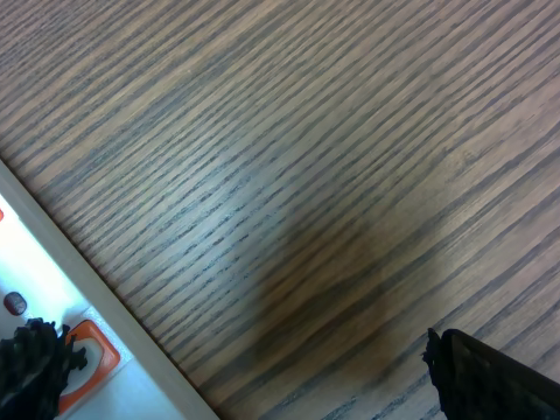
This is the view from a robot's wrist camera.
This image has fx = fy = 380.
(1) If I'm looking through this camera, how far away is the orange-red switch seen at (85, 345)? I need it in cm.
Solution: The orange-red switch seen at (85, 345) sits about 10.3cm away.
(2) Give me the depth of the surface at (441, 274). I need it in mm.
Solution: Estimated at 127mm.
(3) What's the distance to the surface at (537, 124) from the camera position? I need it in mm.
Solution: About 132mm.
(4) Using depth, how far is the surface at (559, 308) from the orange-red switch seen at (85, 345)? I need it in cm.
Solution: The distance is about 14.6cm.
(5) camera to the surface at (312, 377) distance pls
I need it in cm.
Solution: That's 12.3cm.
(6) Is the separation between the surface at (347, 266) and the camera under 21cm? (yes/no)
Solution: Yes.
